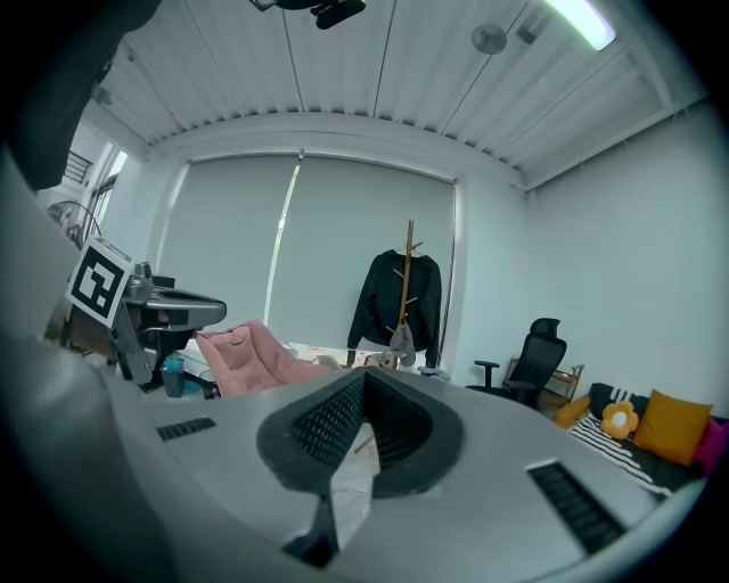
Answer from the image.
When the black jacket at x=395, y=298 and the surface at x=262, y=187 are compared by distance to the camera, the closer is the black jacket at x=395, y=298.
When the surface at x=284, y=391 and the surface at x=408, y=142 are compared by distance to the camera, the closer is the surface at x=284, y=391.
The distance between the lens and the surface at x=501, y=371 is 150 centimeters.
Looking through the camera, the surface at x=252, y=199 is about 156 centimeters away.
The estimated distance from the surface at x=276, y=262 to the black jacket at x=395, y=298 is 120 centimeters.
